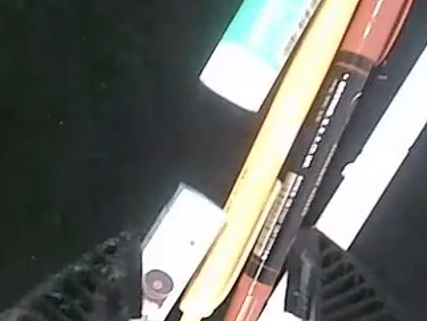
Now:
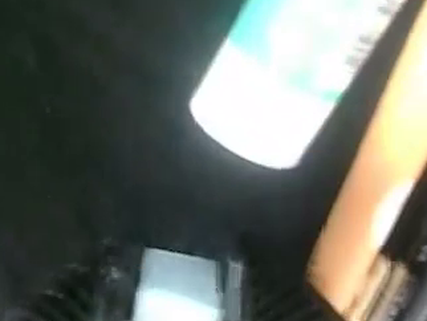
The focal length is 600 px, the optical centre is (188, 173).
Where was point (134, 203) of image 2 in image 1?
[150, 151]
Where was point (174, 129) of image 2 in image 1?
[177, 100]
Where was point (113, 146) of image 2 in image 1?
[140, 111]
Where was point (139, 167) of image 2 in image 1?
[155, 126]
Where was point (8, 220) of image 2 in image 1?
[67, 164]
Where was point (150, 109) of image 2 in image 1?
[164, 88]
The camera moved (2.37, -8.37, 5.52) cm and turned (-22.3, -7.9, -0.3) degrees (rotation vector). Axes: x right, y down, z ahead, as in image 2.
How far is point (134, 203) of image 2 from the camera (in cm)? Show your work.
In image 1: (150, 151)
Lens distortion: small
Corrected for the turn = (150, 151) rotated by (22.3, 7.9, 0.3) degrees = (235, -100)
Parallax in y = -100 - 203 = -303 px
Pixels from centre = -100 - 173 = -273 px
Depth = (focal length * move down - pixels from centre * move ahead) / parallax = (600 * (-8.37) - (-273) * 5.52) / (-303) = (-5022 - (-1506.96)) / (-303) = -3515.04 / (-303) = 11.6 cm
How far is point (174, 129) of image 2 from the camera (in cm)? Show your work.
In image 1: (177, 100)
Lens distortion: small
Corrected for the turn = (177, 100) rotated by (22.3, 7.9, 0.3) degrees = (267, -165)
Parallax in y = -165 - 129 = -294 px
Pixels from centre = -165 - 173 = -338 px
Depth = (focal length * move down - pixels from centre * move ahead) / parallax = (600 * (-8.37) - (-338) * 5.52) / (-294) = (-5022 - (-1865.76)) / (-294) = -3156.24 / (-294) = 10.7 cm
